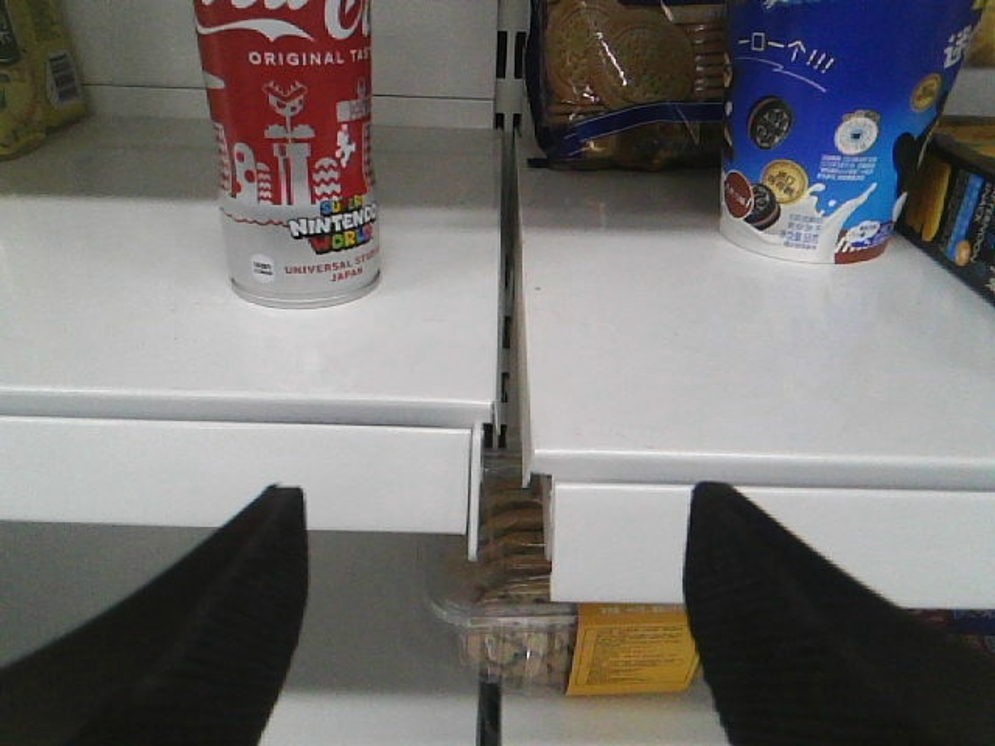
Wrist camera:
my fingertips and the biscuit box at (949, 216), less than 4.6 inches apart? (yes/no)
No.
